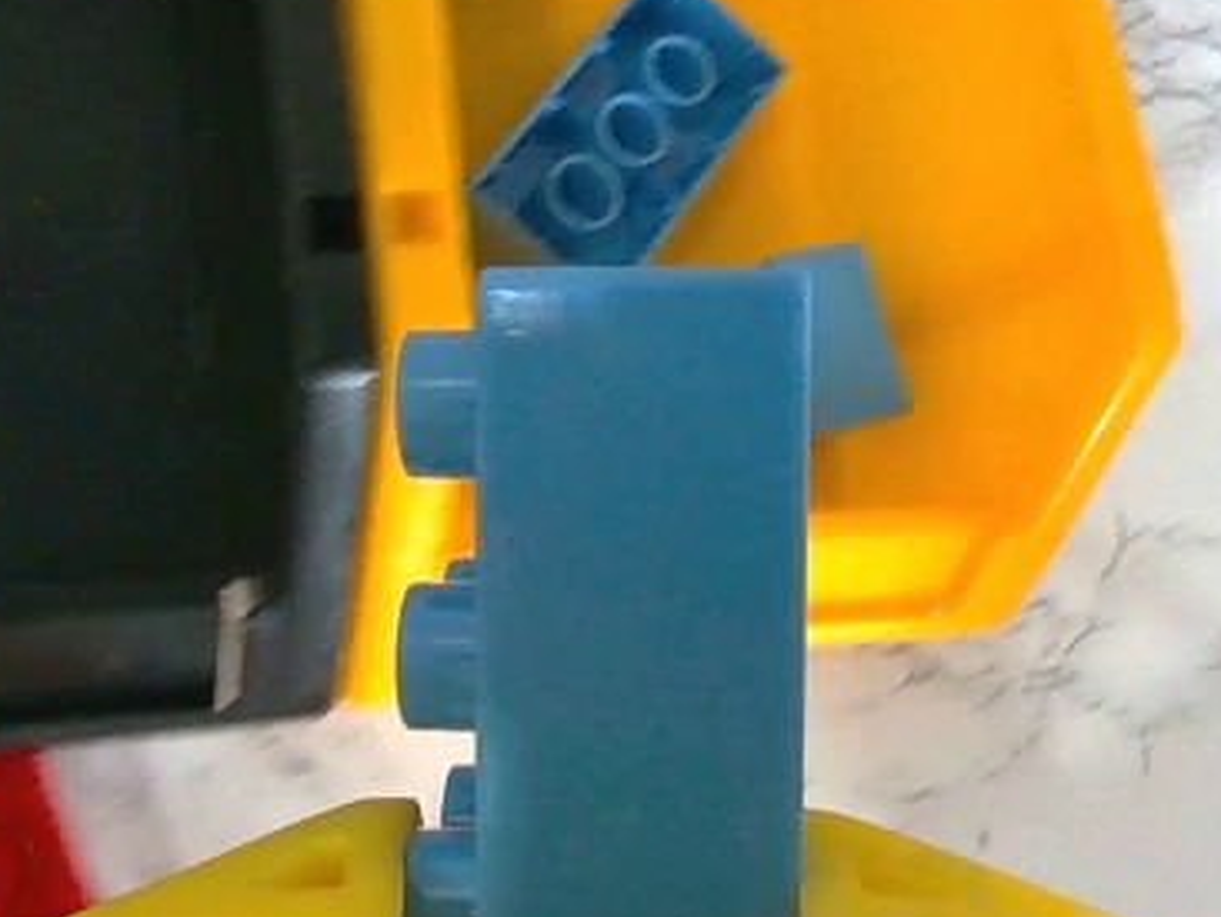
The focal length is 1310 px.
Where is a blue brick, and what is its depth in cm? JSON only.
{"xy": [645, 685], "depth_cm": 7.4}
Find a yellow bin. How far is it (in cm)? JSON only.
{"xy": [1082, 288], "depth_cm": 20.1}
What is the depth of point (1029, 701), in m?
0.269
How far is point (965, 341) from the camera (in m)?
0.225
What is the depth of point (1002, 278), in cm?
21.6
